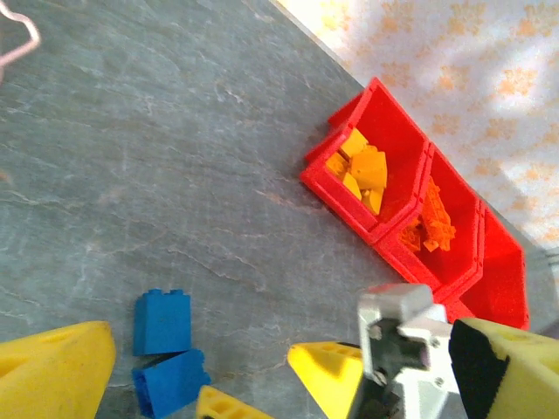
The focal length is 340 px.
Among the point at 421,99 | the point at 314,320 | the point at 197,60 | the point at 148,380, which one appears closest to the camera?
the point at 148,380

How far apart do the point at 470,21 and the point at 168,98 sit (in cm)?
45.0

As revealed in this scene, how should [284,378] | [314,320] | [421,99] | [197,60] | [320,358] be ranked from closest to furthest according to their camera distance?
[320,358] < [284,378] < [314,320] < [197,60] < [421,99]

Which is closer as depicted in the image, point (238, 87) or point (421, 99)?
point (238, 87)

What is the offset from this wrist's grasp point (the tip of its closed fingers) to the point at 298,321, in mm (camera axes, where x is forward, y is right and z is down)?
(244, 21, 75)

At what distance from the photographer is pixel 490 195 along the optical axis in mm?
741

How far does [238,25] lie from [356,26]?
204 mm

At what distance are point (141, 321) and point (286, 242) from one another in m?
0.169

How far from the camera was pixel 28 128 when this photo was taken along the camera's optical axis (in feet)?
0.848

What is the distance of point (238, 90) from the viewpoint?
40.4 centimetres

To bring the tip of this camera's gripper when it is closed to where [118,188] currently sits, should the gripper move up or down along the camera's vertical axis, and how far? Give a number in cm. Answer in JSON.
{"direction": "up", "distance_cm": 5.2}

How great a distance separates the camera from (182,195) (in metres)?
0.313

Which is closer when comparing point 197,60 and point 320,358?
point 320,358

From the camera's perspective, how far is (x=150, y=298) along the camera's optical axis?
23.6cm

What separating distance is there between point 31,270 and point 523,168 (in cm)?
79.9

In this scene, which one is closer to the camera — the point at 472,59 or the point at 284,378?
the point at 284,378

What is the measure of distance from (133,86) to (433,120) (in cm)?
53.1

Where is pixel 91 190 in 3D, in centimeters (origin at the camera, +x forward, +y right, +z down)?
(26.9, -14.5, -1.5)

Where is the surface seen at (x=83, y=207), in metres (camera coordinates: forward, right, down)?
(0.262, -0.147, -0.002)

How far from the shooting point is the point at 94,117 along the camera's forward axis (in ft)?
0.957

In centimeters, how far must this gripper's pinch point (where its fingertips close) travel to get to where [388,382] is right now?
8.1

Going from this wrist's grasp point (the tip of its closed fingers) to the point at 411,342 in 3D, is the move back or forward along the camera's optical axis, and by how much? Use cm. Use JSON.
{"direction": "forward", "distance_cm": 4.3}

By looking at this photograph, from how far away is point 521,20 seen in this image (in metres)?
0.479

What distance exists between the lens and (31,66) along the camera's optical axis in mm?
276

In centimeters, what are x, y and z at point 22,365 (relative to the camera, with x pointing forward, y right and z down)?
(6.9, -5.1, 3.1)

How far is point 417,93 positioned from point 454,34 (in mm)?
109

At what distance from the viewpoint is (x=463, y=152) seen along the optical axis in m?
0.673
